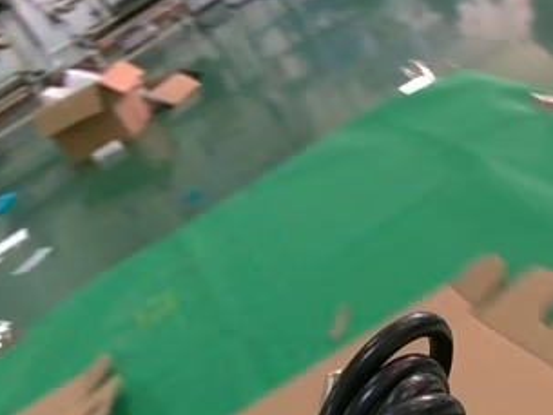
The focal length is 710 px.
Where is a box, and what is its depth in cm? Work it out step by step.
Pixel: (107, 111)
Edges: (57, 142), (143, 92)
Apparent size = √((143 − 57)² + (142 − 92)²) = 99 px
True size ≈ 61.7 cm
Depth = focal length × true size ÷ apparent size = 710 × 61.7 ÷ 99 = 442.5 cm
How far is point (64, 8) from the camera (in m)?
6.54
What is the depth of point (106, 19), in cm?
665.3
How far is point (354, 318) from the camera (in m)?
0.54
